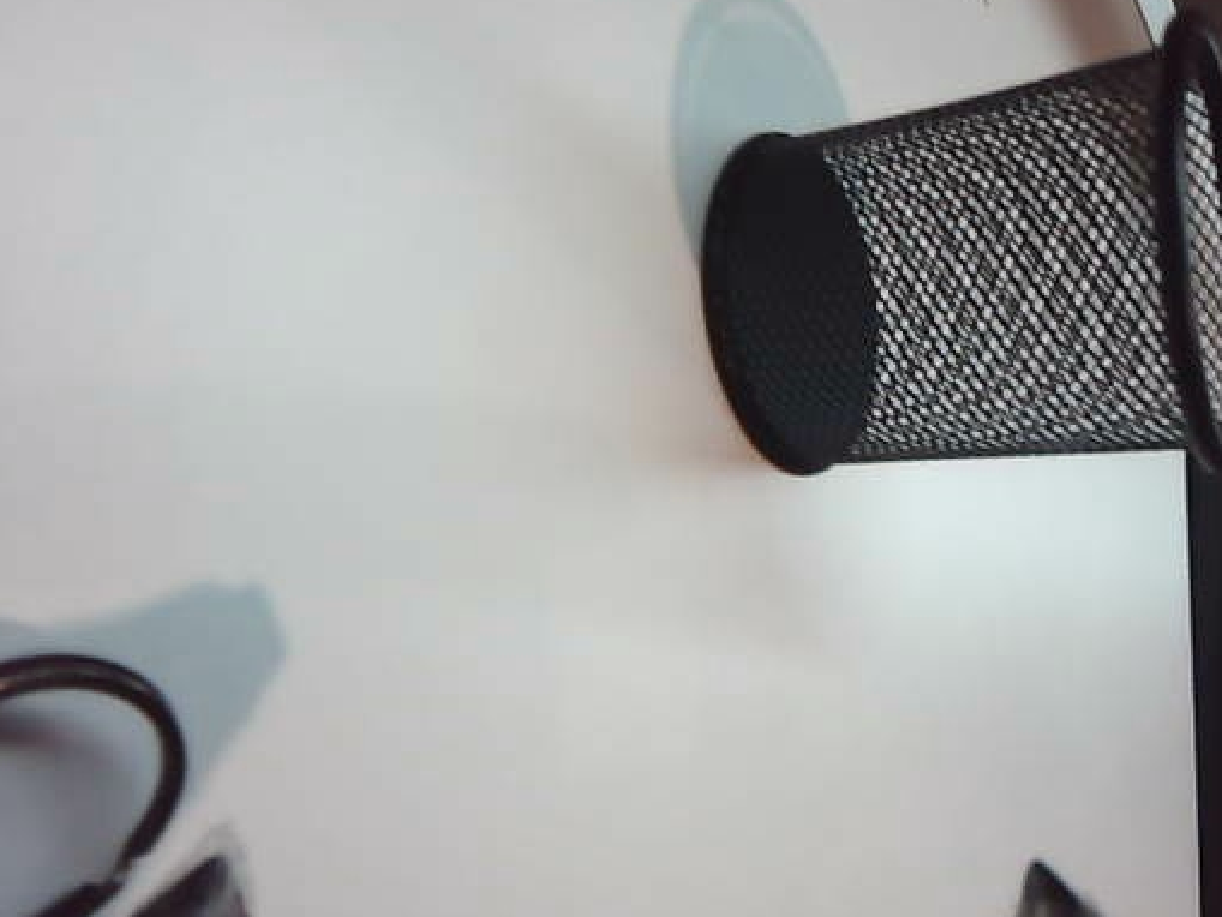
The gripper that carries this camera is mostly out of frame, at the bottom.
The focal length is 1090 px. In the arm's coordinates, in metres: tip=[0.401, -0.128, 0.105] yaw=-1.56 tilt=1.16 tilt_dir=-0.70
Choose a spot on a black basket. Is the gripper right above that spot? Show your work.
Black basket: at (1004, 272)
Going straight down, the gripper lands at: (173, 851)
Offset right in the picture: about 0.119 m
Offset up in the picture: about 0.109 m
Picture right, in the arm's axes = (cos(yaw), sin(yaw)) = (cos(-1.56), sin(-1.56)) = (0.011, -1.000)
Picture up, in the arm's axes = (-sin(yaw), cos(yaw)) = (1.000, 0.011)
Move = offset right * picture right + offset up * picture up = 0.119 * (0.011, -1.000) + 0.109 * (1.000, 0.011) = (0.110, -0.118) m
New position = tip + move = (0.401, -0.128) + (0.110, -0.118) = (0.511, -0.246) m
Distance to move = sqrt(0.110^2 + (-0.118)^2) = 0.161 m
Lined up (within 0.02 m)? 0.161 >= 0.02, so no
